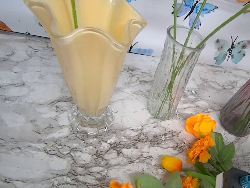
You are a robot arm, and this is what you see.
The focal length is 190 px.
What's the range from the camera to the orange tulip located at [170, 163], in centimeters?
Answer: 35.7 cm
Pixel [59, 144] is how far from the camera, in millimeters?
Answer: 402 mm
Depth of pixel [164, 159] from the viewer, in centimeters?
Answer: 37.0 cm
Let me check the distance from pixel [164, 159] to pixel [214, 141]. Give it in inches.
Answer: 5.1 in
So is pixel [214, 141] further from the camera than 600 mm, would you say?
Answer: nope
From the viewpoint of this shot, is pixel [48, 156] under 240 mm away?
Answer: nope
